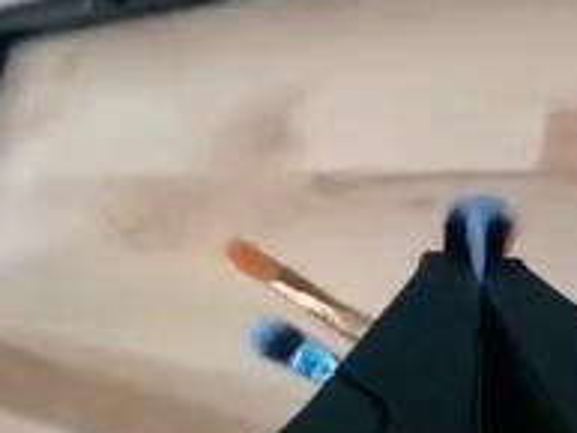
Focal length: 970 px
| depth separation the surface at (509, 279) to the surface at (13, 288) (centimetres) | 47.4 |
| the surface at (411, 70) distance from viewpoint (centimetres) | 40.0 |
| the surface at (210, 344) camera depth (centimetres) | 43.6 |
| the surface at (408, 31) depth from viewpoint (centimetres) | 40.8 |
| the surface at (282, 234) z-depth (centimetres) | 42.5 |
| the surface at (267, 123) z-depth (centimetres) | 45.6 |
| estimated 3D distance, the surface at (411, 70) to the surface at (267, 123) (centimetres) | 8.4 |
